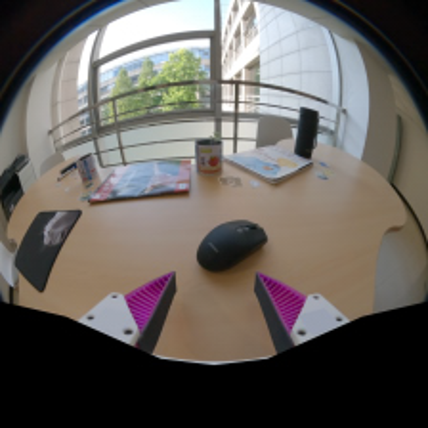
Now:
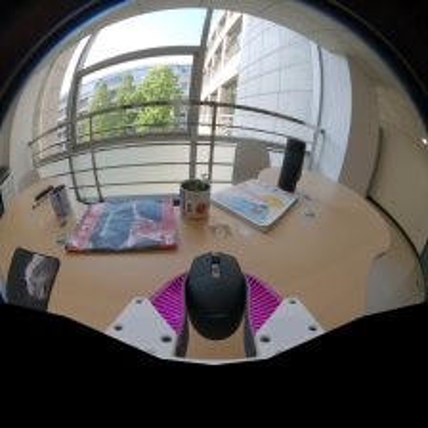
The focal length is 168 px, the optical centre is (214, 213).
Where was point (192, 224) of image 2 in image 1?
[205, 176]
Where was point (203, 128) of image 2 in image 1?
[226, 106]
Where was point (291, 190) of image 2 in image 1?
[307, 157]
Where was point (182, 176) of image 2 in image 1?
hidden
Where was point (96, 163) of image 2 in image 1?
[122, 142]
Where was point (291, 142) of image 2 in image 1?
[303, 110]
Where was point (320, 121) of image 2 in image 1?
[341, 101]
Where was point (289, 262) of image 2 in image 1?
[295, 211]
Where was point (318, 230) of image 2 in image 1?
[329, 190]
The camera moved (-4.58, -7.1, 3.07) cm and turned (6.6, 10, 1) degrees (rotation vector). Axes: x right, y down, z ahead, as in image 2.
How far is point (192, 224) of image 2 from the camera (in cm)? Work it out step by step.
Match in image 1: (205, 176)
Lens distortion: small
Without the rotation = (205, 176) rotated by (-6.6, -10, -1) degrees = (175, 196)
Disparity in y = 196 − 224 = -28 px
Pixels from centre = 196 − 213 = -17 px
Depth = (focal length × move down − pixels from centre × move ahead) / disparity = (168 × (-7.1) − (-17) × 3.07) / (-28) = (-1192.8 − (-52.19)) / (-28) = -1140.61 / (-28) = 40.7 cm
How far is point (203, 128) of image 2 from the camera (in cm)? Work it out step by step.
Match in image 1: (226, 106)
Lens distortion: too large to triangulate
Estimated depth ≈ 155.3 cm
